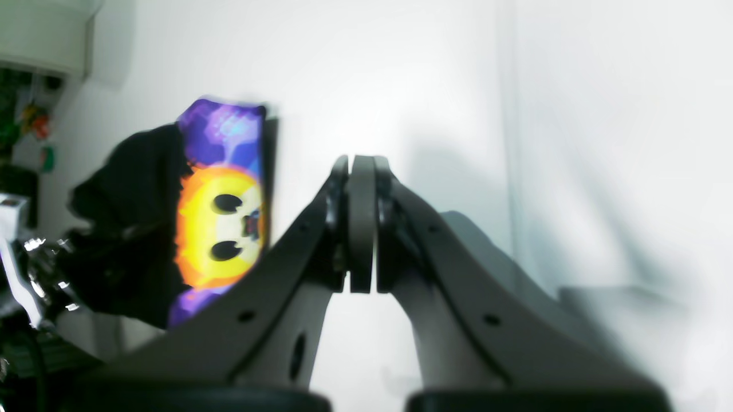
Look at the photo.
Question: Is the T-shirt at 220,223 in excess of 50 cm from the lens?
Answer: No

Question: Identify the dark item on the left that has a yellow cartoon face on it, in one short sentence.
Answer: It is a black piece of clothing, probably a T-shirt.

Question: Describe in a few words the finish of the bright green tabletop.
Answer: The tabletop is white, not green.

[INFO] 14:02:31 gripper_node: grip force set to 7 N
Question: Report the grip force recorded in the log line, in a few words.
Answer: 7 N

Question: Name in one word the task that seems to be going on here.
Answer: Folding

